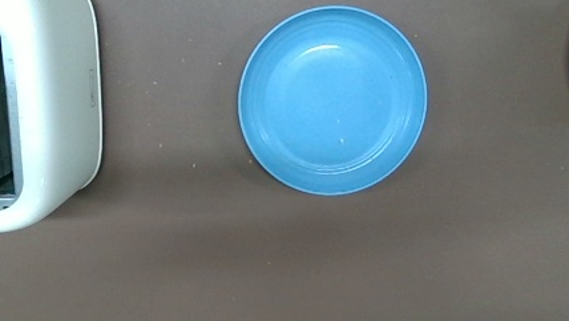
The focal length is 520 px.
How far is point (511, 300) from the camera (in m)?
0.606
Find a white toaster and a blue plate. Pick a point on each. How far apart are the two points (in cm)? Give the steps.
White toaster: at (55, 71), depth ≈ 41.5 cm
Blue plate: at (333, 99), depth ≈ 55.3 cm
Gap in the image plane ≈ 24.8 cm
Depth gap = 55.3 - 41.5 = 13.8 cm
Distance = √(gap in the image plane² + depth gap²) = √(24.8² + 13.8²) = 28.4 cm
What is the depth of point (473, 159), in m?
0.574
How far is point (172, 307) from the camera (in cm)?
60.1
